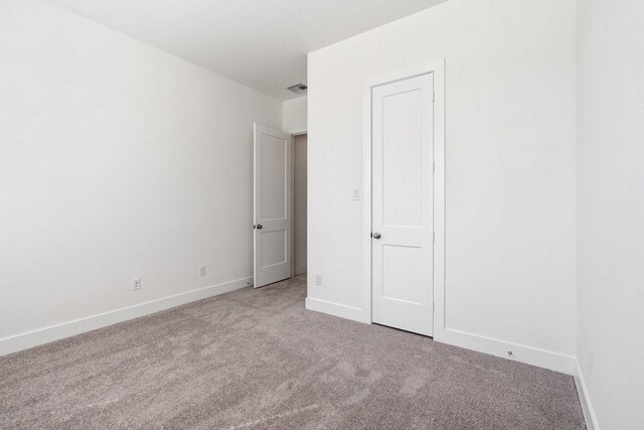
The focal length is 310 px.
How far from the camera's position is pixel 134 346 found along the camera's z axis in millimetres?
2451

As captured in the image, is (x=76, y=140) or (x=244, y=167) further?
(x=244, y=167)

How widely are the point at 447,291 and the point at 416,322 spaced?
0.41 m

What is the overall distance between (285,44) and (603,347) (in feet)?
11.2

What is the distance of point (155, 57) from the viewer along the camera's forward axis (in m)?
3.28

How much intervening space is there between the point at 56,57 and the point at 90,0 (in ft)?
1.82

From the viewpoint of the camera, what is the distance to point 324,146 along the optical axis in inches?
128

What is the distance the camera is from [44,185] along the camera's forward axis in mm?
2525

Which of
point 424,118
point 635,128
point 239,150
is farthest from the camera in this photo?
point 239,150

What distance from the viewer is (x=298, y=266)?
5.13 meters

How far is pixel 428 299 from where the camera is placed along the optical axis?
2607 millimetres

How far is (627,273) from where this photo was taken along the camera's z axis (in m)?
1.03

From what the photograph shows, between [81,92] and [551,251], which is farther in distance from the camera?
[81,92]

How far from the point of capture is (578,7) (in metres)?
1.98

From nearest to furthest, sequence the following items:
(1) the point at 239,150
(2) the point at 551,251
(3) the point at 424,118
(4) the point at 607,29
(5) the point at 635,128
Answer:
(5) the point at 635,128 → (4) the point at 607,29 → (2) the point at 551,251 → (3) the point at 424,118 → (1) the point at 239,150

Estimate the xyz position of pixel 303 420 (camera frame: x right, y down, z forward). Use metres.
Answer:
(-0.10, 1.06, 1.58)

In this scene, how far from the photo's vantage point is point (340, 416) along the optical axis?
1.61 metres

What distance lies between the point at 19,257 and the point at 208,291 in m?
1.82

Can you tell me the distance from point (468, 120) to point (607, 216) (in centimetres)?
135

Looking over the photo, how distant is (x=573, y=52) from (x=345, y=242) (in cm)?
225

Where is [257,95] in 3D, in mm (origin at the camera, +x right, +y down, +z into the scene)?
(-947, -1747, 4469)

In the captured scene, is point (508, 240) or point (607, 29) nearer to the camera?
point (607, 29)

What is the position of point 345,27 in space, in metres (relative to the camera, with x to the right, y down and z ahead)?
(0.22, -1.77, 2.90)
